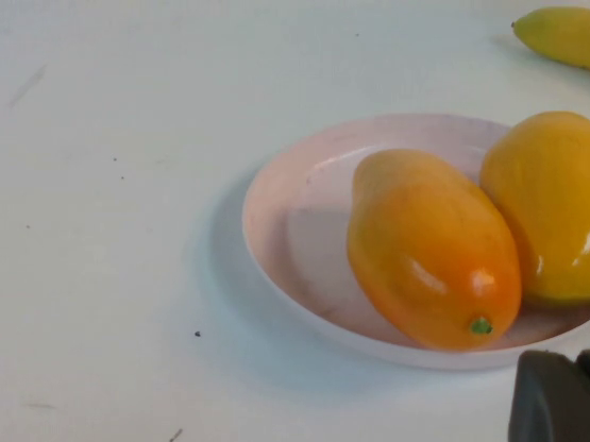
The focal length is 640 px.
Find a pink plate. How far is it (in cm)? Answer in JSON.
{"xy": [298, 201], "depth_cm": 34.5}
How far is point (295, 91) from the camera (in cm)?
44.6
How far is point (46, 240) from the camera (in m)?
0.328
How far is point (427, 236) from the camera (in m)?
0.235
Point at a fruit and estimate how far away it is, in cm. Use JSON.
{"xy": [433, 252], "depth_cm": 23.1}
